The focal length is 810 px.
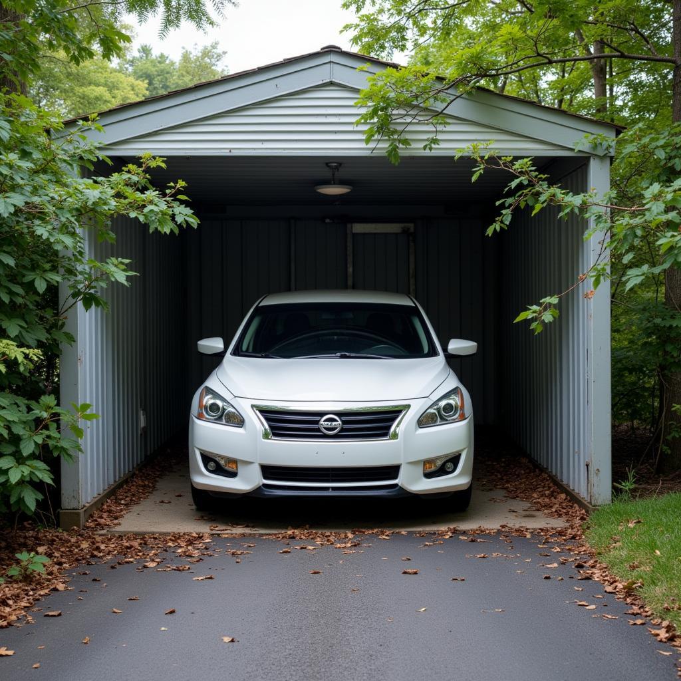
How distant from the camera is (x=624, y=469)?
8758mm

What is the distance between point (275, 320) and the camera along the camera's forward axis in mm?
8062

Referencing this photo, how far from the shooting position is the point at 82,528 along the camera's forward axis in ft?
22.0

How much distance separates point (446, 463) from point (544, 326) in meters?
2.77

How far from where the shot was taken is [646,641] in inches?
167

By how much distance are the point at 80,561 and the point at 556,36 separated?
732 cm

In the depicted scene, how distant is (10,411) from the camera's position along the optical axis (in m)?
5.41

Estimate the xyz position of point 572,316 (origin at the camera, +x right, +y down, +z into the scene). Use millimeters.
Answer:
(2166, -226, 7570)

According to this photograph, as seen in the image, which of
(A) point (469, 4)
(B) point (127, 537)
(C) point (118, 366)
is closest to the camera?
(B) point (127, 537)

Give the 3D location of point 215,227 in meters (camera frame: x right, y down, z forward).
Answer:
(-1.92, -1.74, 12.44)

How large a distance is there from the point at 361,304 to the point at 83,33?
1147 centimetres

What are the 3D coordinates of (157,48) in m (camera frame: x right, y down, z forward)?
(-15.96, -25.45, 70.75)

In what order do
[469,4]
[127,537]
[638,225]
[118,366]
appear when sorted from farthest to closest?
[469,4]
[118,366]
[127,537]
[638,225]

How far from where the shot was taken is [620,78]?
1270 centimetres

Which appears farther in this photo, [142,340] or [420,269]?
[420,269]

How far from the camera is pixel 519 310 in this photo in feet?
34.0

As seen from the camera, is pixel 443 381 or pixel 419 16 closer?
pixel 443 381

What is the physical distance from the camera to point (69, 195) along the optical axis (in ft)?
18.4

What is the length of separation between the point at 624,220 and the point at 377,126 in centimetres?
249

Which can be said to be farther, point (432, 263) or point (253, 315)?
point (432, 263)

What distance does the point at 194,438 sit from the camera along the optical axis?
6.70m

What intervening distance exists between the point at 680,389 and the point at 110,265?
5.49m

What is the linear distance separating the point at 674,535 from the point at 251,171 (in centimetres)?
584
